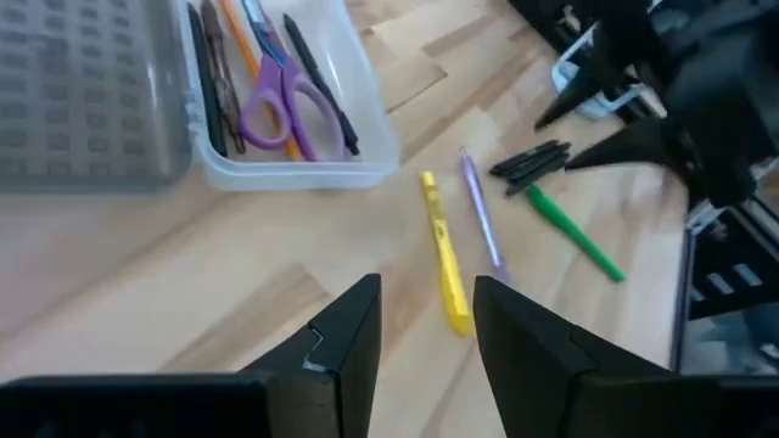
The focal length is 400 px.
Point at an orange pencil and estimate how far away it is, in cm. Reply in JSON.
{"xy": [290, 146], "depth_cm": 28.2}
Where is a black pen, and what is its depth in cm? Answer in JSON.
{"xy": [349, 135], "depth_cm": 30.9}
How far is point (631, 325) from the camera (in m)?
0.39
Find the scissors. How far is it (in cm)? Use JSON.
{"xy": [282, 80], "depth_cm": 28.9}
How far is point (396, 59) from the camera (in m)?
0.40
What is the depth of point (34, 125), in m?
0.21
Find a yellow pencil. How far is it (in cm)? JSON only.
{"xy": [453, 292], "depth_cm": 29.1}
